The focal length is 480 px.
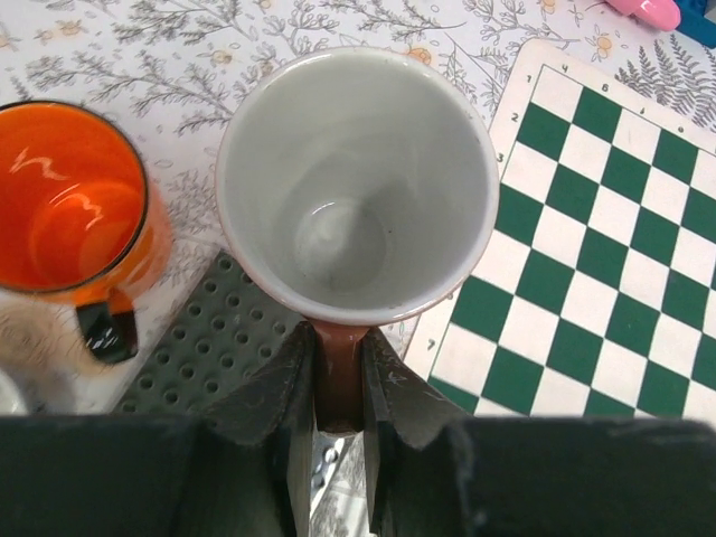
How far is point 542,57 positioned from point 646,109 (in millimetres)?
97

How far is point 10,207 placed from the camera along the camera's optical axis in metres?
0.242

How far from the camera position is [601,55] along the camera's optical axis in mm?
395

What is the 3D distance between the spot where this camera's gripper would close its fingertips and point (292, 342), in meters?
0.029

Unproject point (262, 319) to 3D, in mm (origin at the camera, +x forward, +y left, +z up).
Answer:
(284, 57, -30)

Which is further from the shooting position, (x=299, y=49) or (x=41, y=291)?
(x=299, y=49)

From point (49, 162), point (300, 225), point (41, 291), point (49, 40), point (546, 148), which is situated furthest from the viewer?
point (546, 148)

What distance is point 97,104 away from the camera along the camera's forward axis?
30.1 centimetres

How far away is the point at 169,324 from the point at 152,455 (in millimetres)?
270

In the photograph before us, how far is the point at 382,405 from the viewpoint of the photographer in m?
0.083

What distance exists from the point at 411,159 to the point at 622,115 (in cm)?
33.0

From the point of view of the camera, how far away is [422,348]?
0.311 m

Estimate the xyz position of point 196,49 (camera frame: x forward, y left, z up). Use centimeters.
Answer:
(32.3, 11.0, 14.8)

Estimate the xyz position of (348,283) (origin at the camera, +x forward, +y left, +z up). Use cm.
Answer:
(16.8, 0.3, -0.5)

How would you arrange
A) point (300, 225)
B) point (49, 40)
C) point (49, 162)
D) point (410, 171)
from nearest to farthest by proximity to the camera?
point (410, 171)
point (300, 225)
point (49, 162)
point (49, 40)

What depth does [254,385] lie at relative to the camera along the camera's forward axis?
9.3 centimetres

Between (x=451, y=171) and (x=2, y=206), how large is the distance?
0.229 meters

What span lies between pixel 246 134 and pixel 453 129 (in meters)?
0.051

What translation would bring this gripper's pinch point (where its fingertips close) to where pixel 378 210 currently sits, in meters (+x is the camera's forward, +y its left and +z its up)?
(0.015, -0.013, 0.040)

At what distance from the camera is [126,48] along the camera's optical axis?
313 millimetres

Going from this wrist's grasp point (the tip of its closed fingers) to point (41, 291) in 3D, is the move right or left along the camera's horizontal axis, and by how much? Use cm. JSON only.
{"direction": "left", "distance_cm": 12.6}

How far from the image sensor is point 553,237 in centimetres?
34.9

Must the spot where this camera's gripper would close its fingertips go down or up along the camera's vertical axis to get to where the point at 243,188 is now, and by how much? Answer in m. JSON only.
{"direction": "up", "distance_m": 0.039}

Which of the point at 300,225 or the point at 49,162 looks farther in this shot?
the point at 49,162

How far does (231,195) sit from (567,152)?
1.079 feet

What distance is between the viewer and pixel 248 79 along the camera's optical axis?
32.6 cm

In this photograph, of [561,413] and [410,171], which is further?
[561,413]
